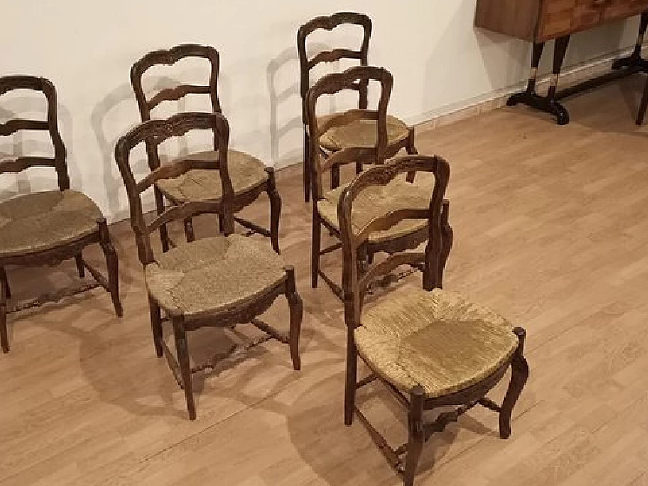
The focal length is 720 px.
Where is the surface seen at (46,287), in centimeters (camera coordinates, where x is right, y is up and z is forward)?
(-120, -19, 306)

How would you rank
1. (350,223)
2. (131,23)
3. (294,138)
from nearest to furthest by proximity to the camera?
(350,223), (131,23), (294,138)

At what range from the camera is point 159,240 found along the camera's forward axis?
11.2ft

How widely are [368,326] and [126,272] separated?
4.67ft

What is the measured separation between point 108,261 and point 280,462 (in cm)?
103

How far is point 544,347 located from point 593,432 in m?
0.42

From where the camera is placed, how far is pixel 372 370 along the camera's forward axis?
208cm

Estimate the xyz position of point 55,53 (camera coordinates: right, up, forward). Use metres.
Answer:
(-1.12, 0.79, 2.94)

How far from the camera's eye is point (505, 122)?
4.59 m

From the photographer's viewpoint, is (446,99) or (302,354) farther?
(446,99)

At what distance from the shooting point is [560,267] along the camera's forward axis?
3.21 meters

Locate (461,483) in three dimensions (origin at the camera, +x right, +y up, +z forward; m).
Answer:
(0.42, -0.74, 2.24)

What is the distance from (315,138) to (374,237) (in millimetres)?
502

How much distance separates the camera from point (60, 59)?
297 cm

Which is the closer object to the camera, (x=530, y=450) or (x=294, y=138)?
(x=530, y=450)

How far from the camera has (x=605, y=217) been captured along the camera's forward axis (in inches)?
141

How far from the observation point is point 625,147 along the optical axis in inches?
168

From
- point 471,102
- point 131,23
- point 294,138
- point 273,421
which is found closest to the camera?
point 273,421

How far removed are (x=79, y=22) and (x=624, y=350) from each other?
252cm

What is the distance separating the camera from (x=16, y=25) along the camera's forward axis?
281 cm

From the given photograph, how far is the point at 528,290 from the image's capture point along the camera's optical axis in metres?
3.07

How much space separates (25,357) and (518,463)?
1.81 meters

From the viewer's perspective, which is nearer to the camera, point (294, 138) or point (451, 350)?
point (451, 350)
